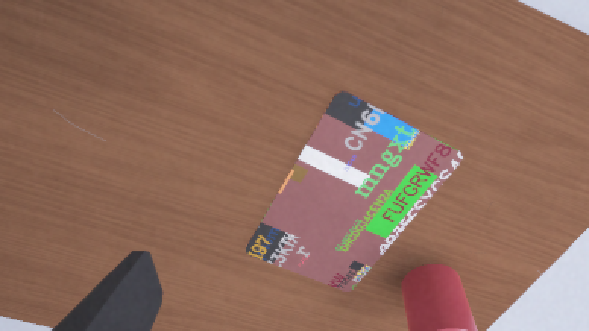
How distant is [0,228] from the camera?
18.9 cm

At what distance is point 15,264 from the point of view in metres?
0.201

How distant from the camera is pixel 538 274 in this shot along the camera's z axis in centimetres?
18.0

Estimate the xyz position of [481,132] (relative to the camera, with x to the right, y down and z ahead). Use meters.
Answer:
(0.068, -0.012, 0.147)

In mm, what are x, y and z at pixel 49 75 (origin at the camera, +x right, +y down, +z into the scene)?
(-81, -30, 150)

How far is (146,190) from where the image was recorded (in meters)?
0.172

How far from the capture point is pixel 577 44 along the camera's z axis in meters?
0.128

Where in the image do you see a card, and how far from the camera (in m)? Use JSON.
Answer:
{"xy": [351, 193], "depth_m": 0.164}

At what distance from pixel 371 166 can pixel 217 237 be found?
0.242ft

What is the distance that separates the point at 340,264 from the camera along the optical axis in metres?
0.185

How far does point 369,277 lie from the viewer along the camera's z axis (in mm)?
189

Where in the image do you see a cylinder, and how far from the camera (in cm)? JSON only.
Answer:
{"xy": [439, 318], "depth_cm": 15.6}

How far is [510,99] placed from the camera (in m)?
0.140
